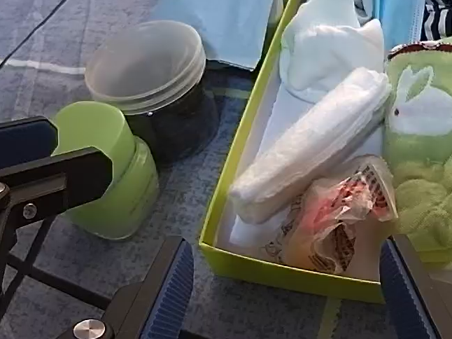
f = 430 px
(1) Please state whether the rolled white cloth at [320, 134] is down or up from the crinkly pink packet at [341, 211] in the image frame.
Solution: up
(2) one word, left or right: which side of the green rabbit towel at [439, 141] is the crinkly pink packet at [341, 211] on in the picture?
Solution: left
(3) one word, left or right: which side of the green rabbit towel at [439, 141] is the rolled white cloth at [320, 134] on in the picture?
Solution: left
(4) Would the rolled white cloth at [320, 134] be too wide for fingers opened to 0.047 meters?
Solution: No
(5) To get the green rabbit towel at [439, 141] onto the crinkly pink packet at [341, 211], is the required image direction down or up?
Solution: down
